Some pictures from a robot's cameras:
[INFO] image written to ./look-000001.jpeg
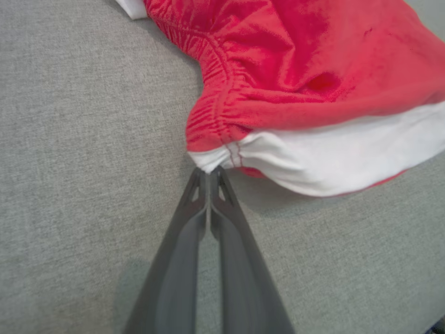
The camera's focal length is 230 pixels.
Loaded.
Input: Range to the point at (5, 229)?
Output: ~9.5 cm
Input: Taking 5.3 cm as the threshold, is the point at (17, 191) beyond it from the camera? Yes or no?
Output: Yes
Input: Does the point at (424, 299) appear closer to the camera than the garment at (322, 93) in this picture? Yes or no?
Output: No
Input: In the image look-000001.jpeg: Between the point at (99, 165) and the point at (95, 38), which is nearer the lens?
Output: The point at (99, 165)
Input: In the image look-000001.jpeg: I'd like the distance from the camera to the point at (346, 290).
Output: ~14.2 cm
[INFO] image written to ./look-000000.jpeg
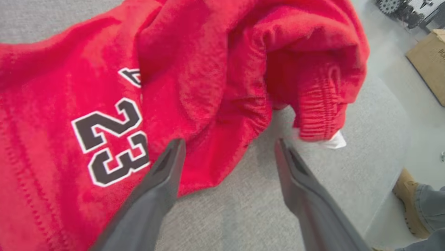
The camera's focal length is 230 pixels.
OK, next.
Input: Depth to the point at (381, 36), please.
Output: ~193.5 cm
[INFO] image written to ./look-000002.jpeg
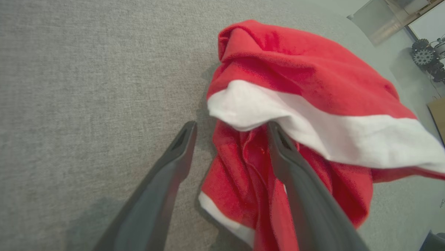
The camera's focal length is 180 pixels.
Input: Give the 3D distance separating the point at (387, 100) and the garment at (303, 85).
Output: ~5.7 cm
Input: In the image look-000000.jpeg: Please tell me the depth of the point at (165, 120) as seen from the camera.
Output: ~13.0 cm
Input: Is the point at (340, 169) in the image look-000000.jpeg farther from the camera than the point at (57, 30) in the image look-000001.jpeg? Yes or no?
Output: Yes
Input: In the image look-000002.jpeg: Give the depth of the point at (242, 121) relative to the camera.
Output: ~8.9 cm
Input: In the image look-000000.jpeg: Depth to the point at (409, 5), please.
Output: ~228.3 cm
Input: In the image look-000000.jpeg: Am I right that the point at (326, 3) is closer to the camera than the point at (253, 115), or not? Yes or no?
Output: Yes
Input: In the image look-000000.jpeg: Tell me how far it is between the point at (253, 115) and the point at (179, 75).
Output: ~5.2 cm
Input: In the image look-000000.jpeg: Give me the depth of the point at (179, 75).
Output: ~12.9 cm
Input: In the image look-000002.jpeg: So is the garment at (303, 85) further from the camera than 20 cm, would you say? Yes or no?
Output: No
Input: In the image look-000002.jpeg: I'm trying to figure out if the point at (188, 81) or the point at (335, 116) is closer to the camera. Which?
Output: The point at (335, 116)
